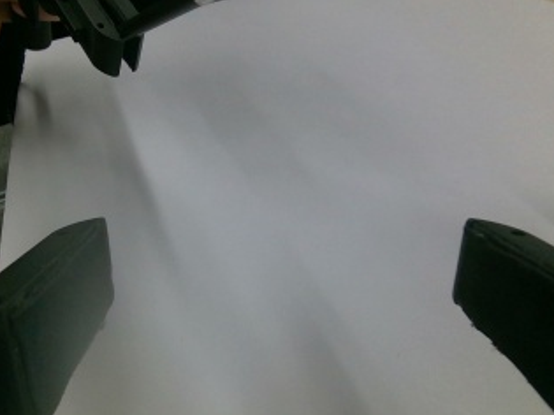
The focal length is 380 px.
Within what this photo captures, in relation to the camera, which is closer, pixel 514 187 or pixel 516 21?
pixel 514 187

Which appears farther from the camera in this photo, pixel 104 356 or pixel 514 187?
pixel 514 187

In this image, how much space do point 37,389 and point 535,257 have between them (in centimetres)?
9.2

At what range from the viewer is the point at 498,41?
33.8 centimetres

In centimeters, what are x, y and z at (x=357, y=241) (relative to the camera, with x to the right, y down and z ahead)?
(4.3, 1.8, 20.9)

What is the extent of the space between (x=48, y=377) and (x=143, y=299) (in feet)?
0.446

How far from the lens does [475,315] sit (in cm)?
9.2

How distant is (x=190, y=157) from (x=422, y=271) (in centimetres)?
16.5

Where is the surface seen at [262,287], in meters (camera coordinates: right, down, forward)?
(-0.008, 0.041, 0.194)

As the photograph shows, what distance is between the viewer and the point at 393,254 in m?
0.203

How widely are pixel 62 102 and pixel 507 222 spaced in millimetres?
353

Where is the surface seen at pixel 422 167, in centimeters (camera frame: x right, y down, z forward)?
(9.0, -2.5, 24.4)

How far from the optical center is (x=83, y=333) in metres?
0.074

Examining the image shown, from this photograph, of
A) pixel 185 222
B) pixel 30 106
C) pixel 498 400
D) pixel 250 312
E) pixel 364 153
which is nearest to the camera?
pixel 498 400

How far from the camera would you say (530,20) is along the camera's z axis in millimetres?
358

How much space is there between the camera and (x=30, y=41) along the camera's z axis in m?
0.240

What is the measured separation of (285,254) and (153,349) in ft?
0.266

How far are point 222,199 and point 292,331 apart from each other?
95mm

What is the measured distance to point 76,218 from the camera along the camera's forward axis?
234 mm

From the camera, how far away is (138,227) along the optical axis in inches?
8.88

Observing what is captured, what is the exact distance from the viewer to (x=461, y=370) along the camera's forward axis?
0.163 metres

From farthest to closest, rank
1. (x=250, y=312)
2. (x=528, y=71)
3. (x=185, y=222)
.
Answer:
(x=528, y=71) > (x=185, y=222) > (x=250, y=312)
